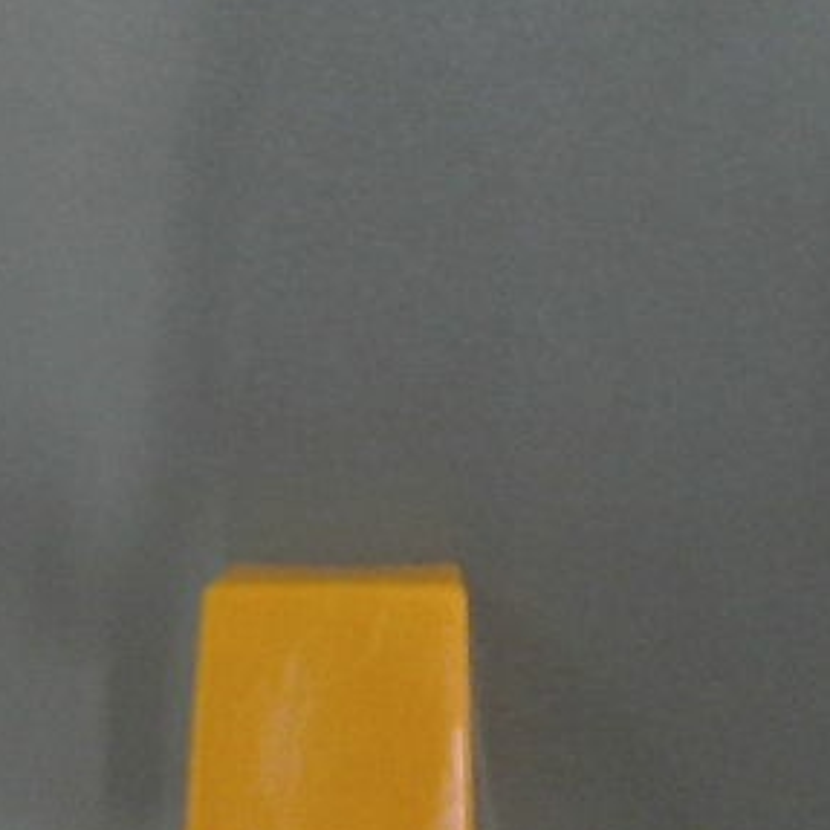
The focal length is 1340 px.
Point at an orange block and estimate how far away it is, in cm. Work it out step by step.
Pixel: (331, 811)
Opposite edges: (192, 764), (469, 764)
Size in pixels = 469 - 192 = 277 px
Actual size ≈ 3.1 cm
Distance = focal length × actual size / size in pixels = 1340 × 3.1 / 277 = 15.0 cm
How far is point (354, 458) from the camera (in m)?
0.180
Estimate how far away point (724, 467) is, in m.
0.178
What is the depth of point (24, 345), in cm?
18.4
